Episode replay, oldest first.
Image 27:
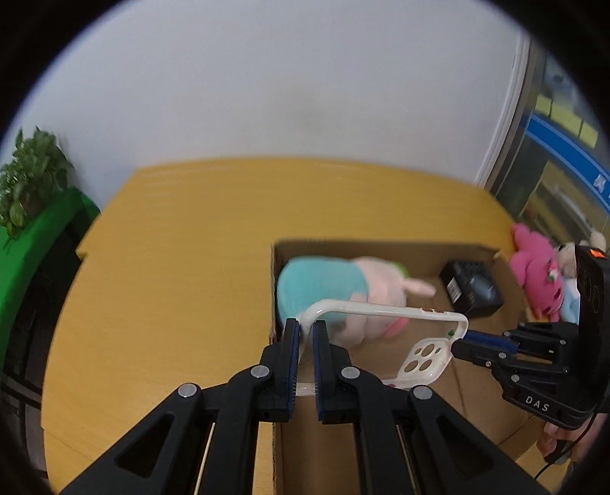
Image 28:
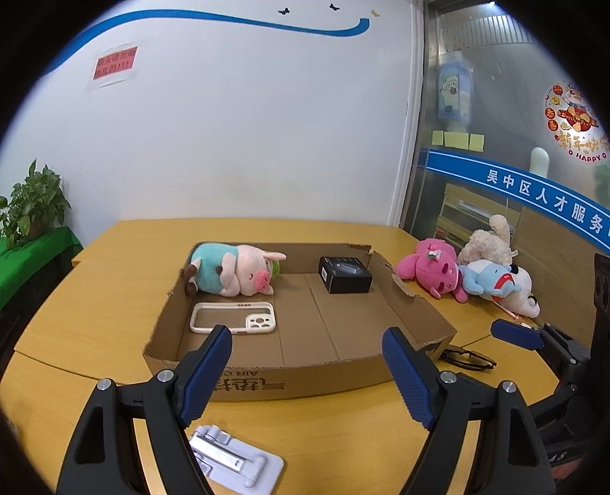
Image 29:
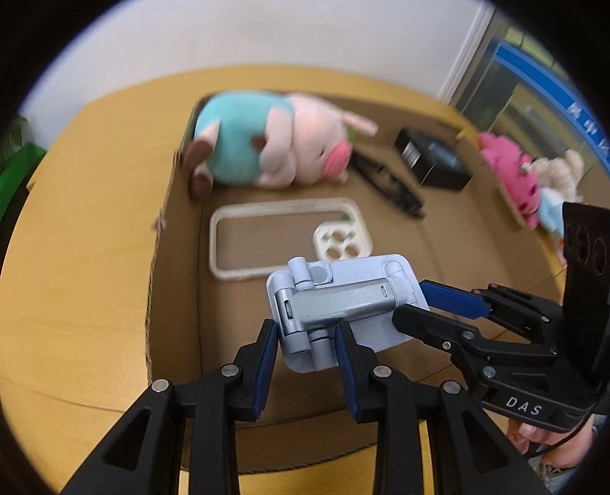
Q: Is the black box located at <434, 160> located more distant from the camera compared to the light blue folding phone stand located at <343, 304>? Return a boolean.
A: True
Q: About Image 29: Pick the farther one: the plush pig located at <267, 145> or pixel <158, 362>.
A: The plush pig located at <267, 145>.
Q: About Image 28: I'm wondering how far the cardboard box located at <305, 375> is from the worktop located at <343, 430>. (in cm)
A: 9.7 cm.
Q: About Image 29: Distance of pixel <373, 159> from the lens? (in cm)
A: 29.8 cm.
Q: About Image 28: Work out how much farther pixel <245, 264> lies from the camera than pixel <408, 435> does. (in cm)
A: 19.8 cm.
